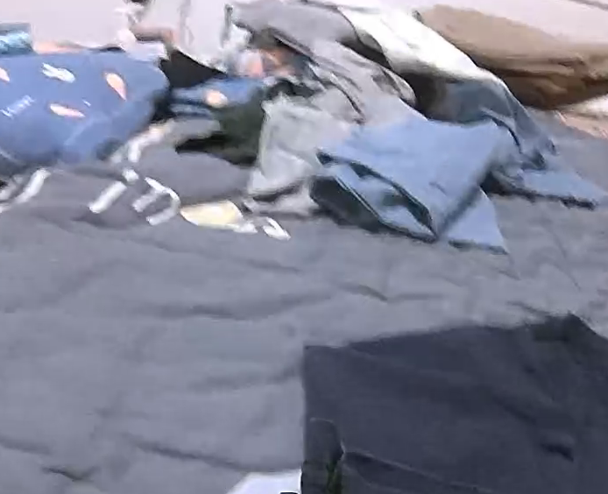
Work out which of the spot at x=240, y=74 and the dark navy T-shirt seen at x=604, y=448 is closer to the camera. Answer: the dark navy T-shirt seen at x=604, y=448
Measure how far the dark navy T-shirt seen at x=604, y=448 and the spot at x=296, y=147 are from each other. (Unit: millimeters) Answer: 479 millimeters
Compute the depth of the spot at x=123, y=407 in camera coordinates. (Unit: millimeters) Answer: 368 millimeters
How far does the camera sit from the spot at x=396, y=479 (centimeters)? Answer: 29.1 centimeters
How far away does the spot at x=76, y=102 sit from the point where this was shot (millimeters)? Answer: 942 millimeters
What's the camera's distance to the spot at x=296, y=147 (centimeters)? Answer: 73.4 centimeters
